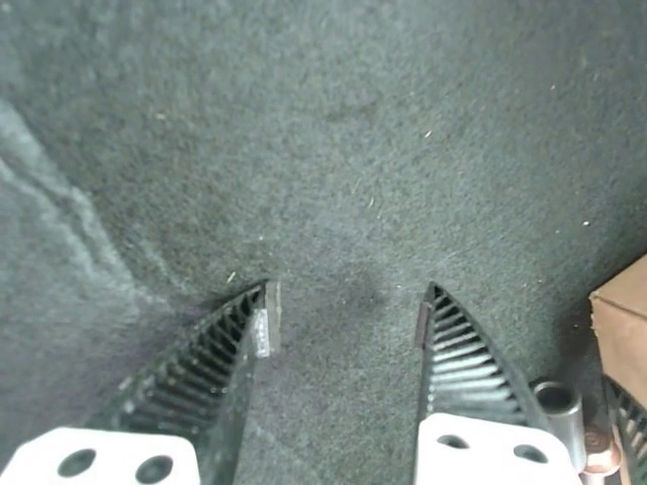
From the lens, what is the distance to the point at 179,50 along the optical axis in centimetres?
10.9

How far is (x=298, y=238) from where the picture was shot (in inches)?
5.22

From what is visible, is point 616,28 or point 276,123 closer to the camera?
point 276,123

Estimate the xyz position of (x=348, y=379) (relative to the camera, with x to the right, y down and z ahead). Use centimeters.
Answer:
(0.8, 4.6, 15.0)

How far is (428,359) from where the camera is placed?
99 millimetres

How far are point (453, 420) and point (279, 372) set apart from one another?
71 millimetres

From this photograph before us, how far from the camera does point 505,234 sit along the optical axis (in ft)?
0.528

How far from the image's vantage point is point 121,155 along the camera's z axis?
0.111 m

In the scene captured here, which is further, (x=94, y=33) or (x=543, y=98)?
(x=543, y=98)

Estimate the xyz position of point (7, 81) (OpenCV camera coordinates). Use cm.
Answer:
(-6.8, -3.4, 9.8)

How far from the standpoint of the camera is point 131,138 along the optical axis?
0.110 metres

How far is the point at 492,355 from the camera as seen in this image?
0.314 ft

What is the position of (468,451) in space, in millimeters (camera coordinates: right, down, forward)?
(24, 35, 75)

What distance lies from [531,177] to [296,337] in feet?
0.318

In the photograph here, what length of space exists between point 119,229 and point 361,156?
69 mm

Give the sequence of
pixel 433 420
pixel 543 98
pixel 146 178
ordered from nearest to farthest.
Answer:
pixel 433 420 → pixel 146 178 → pixel 543 98

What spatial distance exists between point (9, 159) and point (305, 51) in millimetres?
75

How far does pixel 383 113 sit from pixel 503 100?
4.3cm

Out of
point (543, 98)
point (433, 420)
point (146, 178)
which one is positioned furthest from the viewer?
point (543, 98)

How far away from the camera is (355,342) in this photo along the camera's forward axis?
14.8 cm

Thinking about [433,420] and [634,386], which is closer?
[433,420]

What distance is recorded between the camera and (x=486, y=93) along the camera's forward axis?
144mm

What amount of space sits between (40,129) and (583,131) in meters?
0.167
